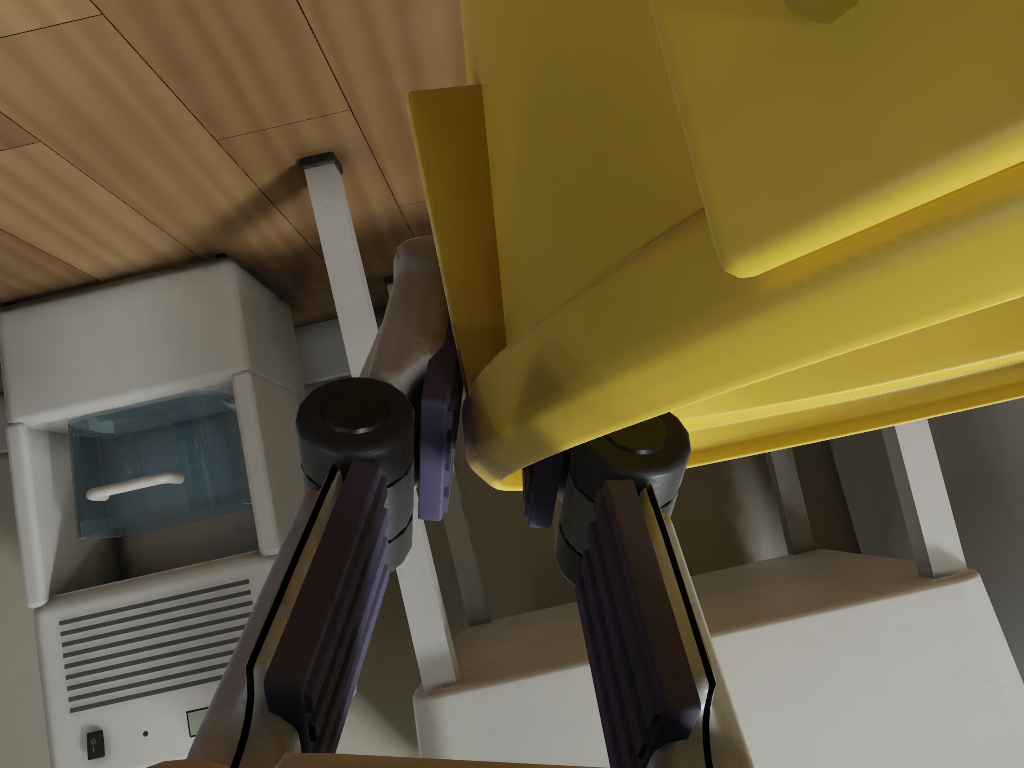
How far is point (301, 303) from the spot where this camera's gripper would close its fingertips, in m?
1.153

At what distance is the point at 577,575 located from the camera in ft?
0.370

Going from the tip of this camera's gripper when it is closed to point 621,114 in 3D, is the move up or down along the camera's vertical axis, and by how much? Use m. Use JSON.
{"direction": "up", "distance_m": 0.020}

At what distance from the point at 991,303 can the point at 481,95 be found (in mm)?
88

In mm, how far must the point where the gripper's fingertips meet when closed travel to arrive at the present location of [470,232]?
26

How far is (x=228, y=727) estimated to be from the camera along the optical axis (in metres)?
0.077

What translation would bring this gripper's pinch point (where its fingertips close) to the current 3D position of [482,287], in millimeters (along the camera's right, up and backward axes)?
(-1, 7, 22)

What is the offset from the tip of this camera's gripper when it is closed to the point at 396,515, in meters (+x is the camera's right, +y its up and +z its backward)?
(-0.013, -0.024, 0.029)

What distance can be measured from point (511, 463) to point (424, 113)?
0.054m

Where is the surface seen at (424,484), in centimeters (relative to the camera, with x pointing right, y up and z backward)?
(-1.3, -1.4, -11.6)

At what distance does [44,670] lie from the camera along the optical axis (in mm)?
906

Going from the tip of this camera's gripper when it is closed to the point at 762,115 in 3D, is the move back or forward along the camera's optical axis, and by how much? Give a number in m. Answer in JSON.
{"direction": "back", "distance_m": 0.084}

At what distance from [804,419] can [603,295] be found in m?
0.220

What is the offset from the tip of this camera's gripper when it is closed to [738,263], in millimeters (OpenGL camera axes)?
(18, 2, 82)

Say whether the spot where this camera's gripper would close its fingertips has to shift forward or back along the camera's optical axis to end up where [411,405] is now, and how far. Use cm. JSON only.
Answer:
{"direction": "back", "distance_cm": 3.2}

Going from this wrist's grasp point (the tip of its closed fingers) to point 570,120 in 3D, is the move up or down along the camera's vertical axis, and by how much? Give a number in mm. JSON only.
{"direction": "up", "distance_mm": 23}

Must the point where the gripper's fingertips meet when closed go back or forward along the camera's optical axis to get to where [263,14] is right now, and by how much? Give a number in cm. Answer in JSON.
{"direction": "forward", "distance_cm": 44.6}

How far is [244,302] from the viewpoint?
38.84 inches

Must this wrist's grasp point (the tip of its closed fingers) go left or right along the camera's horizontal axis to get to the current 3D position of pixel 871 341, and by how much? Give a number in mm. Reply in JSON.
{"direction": "right", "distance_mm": 27}

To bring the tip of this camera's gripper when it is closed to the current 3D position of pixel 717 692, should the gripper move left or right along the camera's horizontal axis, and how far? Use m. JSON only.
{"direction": "right", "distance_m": 0.024}
